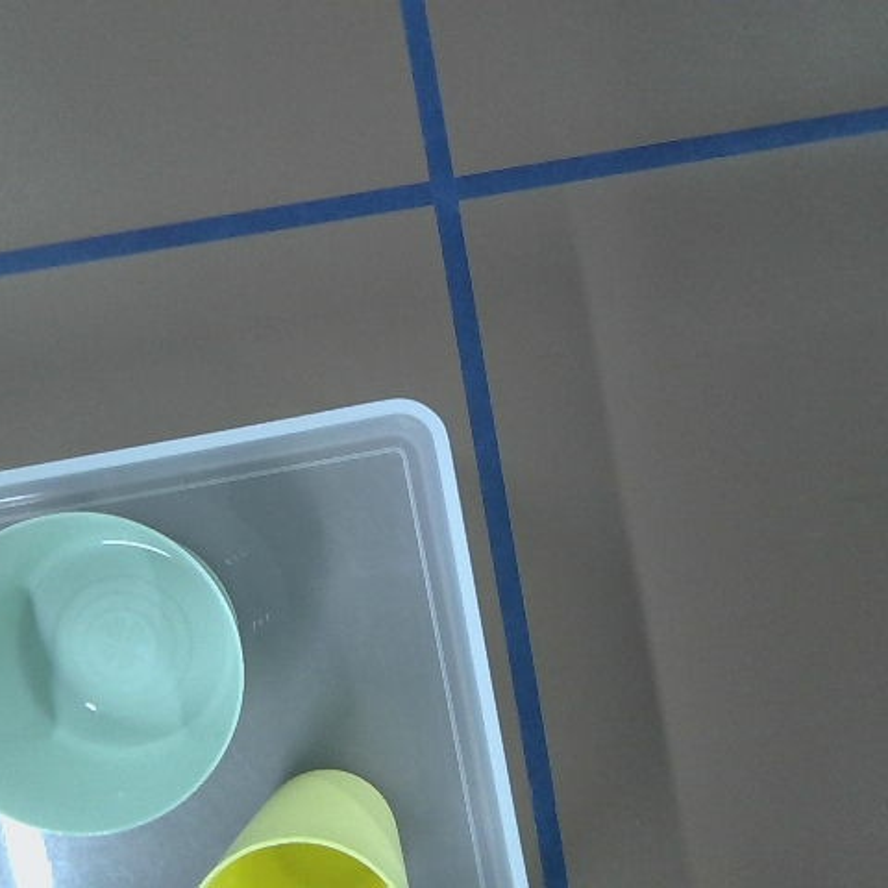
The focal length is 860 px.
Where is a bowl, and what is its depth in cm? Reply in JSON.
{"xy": [78, 672], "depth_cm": 35.3}
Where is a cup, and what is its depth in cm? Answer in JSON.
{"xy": [308, 838], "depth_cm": 28.1}
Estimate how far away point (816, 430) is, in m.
0.352
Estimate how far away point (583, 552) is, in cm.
35.3
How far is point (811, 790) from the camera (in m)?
0.355
